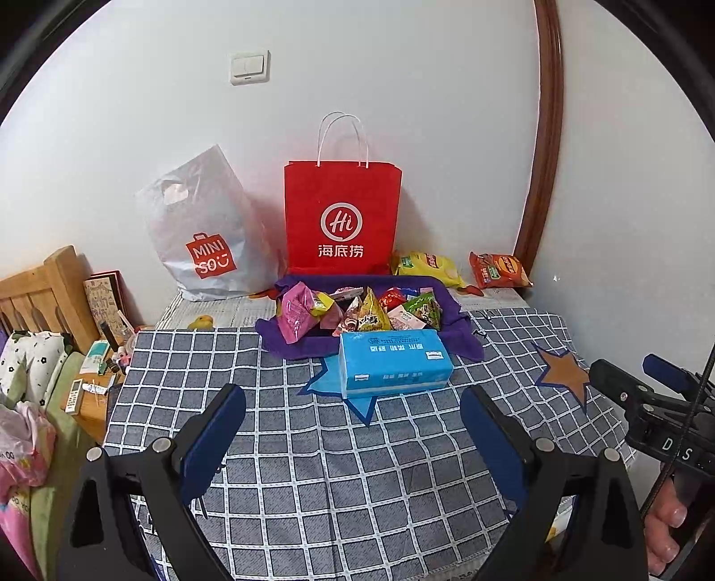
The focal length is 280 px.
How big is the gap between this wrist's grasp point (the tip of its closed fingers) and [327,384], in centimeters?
28.2

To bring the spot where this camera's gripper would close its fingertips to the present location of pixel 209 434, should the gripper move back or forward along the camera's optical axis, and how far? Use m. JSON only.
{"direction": "back", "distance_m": 0.055}

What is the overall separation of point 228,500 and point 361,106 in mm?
751

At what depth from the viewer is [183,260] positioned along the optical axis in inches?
19.34

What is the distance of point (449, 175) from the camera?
0.621 m

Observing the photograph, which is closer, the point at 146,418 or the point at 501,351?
the point at 146,418

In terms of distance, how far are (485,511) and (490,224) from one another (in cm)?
73.0

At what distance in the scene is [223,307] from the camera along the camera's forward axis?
53.9 centimetres

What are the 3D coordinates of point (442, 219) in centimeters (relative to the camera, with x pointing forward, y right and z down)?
(68.8, 24.2, -24.8)

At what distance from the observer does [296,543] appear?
0.689ft

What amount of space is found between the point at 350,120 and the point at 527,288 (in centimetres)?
72.4

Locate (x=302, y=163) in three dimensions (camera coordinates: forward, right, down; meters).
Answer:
(0.506, -0.104, -0.305)

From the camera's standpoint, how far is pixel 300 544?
210mm

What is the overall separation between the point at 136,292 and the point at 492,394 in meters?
0.968

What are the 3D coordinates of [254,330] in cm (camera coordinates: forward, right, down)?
(47.3, -17.7, 3.5)

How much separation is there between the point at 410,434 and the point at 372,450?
0.058m

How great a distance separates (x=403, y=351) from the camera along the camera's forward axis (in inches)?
15.09

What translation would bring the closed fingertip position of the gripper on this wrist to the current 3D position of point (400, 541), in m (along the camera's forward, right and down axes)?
(0.086, 0.052, 0.217)

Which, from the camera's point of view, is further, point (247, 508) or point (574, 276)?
point (574, 276)

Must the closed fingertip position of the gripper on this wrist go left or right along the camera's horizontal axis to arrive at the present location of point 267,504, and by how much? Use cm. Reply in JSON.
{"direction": "left", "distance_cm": 9.7}

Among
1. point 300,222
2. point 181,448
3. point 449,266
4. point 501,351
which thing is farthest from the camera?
point 449,266

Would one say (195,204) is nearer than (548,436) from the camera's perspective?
No

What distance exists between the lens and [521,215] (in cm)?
70.4

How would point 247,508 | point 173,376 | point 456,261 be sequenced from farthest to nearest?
1. point 456,261
2. point 173,376
3. point 247,508

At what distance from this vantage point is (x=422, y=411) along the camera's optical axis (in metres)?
0.368

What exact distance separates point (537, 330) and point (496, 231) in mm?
343

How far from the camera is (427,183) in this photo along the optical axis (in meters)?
0.628
